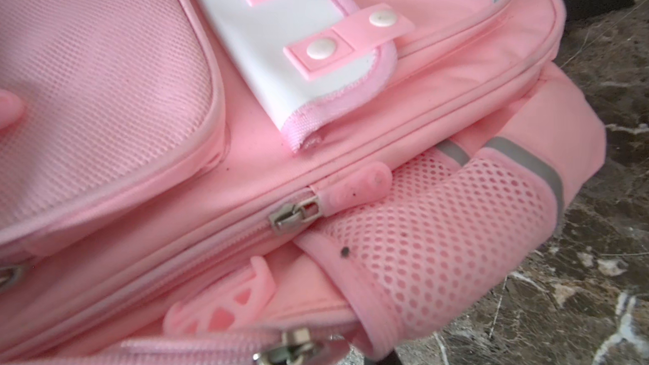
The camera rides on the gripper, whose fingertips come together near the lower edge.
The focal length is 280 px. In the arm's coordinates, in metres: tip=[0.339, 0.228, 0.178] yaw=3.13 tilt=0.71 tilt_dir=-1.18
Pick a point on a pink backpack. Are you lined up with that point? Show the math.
Pink backpack: pixel (178, 229)
Spot straight below the gripper: (326, 350)
Gap right in the image ≈ -0.041 m
Gap up in the image ≈ 0.038 m
Image right, in the arm's axes = (cos(yaw), sin(yaw)) = (cos(3.13), sin(3.13)) = (-1.000, 0.012)
Image up, in the arm's axes = (-sin(yaw), cos(yaw)) = (-0.012, -1.000)
Move = gap right × image right + gap up × image up = -0.041 × (-1.000, 0.012) + 0.038 × (-0.012, -1.000) = (0.041, -0.038) m
Target = tip + move = (0.339, 0.228) + (0.041, -0.038) = (0.380, 0.190) m
Length of the move = √(0.041² + (-0.038)²) = 0.056 m
Lined up (within 0.02 m)? 0.056 ≥ 0.02, so no
